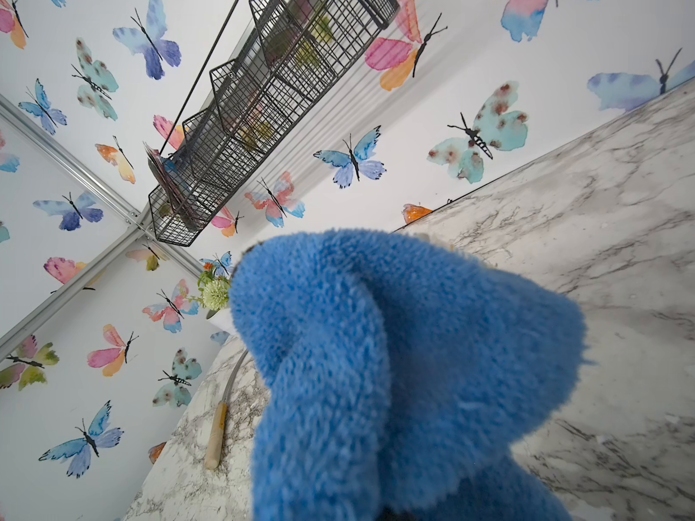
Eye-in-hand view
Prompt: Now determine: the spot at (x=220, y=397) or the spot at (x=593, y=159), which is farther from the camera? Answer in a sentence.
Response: Out of the spot at (x=220, y=397) and the spot at (x=593, y=159), the one further from the camera is the spot at (x=220, y=397).

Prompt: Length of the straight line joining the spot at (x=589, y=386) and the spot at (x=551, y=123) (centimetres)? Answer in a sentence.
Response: The distance separating the spot at (x=589, y=386) and the spot at (x=551, y=123) is roughly 36.0 centimetres.

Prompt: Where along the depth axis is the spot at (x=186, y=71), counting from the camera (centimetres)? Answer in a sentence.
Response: The distance from the camera to the spot at (x=186, y=71) is 52.1 centimetres.

